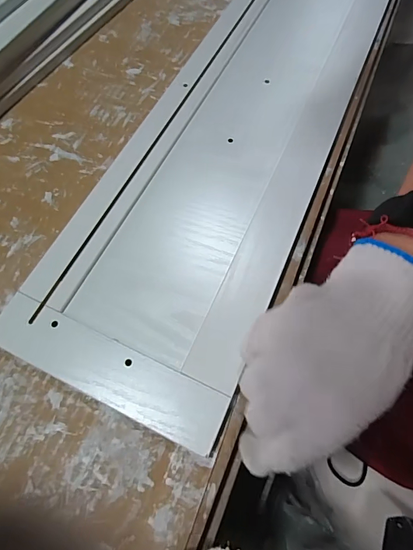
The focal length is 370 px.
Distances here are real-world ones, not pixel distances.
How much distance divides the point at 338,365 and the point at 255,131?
0.808ft

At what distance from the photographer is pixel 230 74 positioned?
369mm

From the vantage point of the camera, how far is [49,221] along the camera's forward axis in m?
0.321

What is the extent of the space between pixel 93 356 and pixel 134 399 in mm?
42

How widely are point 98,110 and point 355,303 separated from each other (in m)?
0.316

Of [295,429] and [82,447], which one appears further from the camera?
[82,447]

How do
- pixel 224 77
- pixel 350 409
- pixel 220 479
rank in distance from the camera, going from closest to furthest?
1. pixel 350 409
2. pixel 220 479
3. pixel 224 77

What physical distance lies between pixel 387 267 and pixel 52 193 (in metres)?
0.284

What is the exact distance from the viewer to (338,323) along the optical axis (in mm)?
205

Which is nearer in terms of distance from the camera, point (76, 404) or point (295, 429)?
point (295, 429)

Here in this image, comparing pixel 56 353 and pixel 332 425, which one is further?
pixel 56 353

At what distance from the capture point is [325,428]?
0.196 metres

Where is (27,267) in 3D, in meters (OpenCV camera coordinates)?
(-0.149, -0.008, 0.305)

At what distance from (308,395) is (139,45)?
1.375 ft

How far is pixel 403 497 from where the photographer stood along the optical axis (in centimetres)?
38.8

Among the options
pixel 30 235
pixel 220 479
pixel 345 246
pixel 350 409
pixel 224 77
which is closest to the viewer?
pixel 350 409

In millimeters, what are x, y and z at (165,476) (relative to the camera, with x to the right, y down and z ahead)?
(-26, 128, 251)

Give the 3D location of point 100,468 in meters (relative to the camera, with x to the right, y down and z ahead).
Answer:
(-0.069, 0.124, 0.252)

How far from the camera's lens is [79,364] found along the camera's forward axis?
26.2 centimetres

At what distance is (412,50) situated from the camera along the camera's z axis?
1074 millimetres

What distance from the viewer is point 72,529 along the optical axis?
0.784 feet

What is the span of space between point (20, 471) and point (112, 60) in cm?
40.4

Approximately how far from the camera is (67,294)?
0.284m
